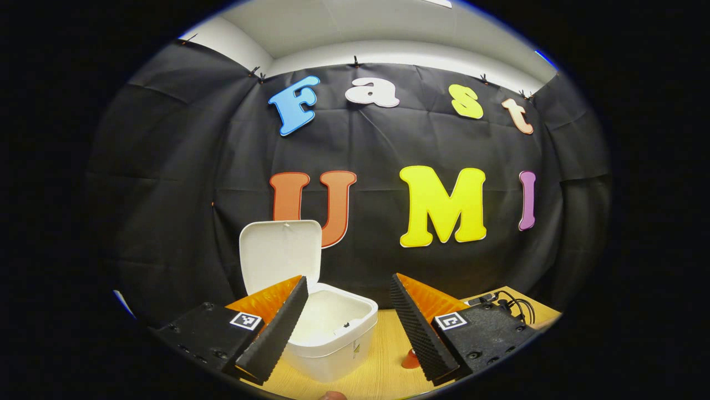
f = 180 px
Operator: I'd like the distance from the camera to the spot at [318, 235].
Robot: Approximately 0.370 metres.
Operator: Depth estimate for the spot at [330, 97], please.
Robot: Approximately 0.641 metres.
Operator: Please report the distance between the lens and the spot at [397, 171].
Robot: Approximately 0.571 metres.
